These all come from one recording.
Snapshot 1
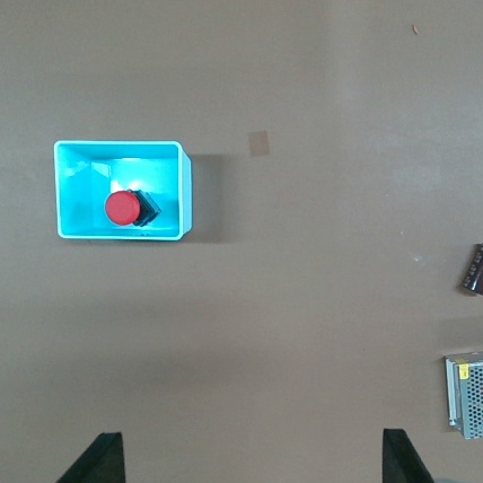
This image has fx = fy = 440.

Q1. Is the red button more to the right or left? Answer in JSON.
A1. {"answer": "left"}

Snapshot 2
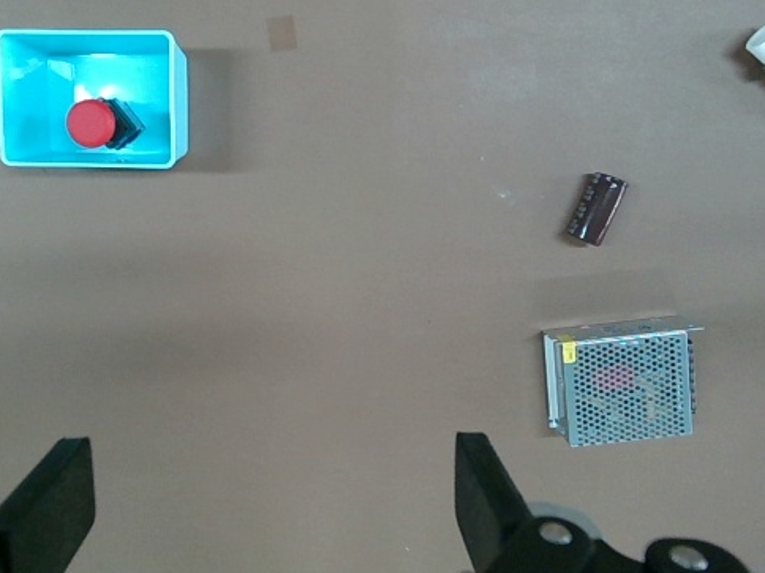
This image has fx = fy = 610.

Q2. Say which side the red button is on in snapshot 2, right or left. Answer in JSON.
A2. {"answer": "left"}

